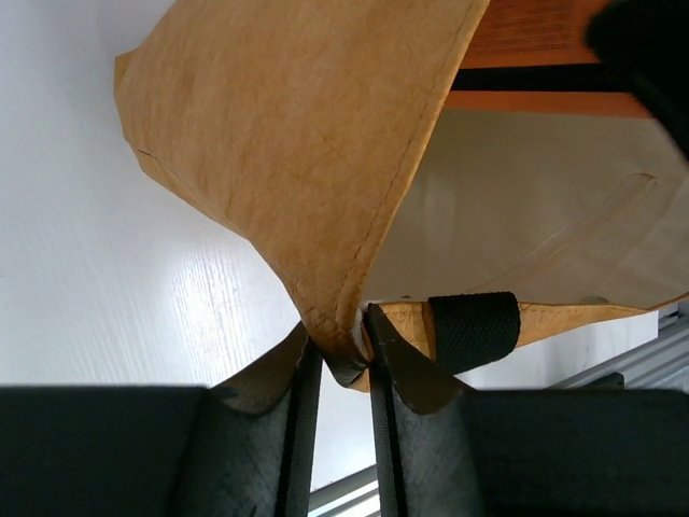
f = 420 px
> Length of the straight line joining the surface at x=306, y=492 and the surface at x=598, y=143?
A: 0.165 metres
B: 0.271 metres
B
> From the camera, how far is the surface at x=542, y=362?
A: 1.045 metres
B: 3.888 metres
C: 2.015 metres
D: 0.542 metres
D
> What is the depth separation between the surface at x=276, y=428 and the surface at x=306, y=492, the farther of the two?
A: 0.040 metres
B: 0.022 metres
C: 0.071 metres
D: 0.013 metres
A
